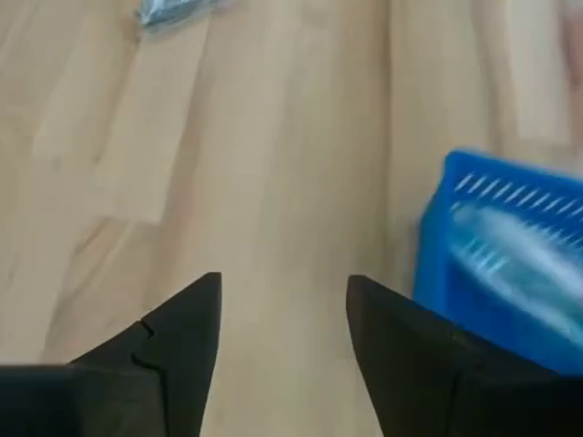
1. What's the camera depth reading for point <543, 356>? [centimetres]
23.4 cm
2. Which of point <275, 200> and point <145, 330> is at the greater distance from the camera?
point <275, 200>
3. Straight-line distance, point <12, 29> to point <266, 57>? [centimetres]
18.1 cm
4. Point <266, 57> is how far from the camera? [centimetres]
28.5 cm
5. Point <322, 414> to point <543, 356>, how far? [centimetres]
13.0 cm
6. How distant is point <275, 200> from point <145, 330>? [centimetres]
18.0 cm
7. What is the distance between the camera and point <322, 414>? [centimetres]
20.7 cm
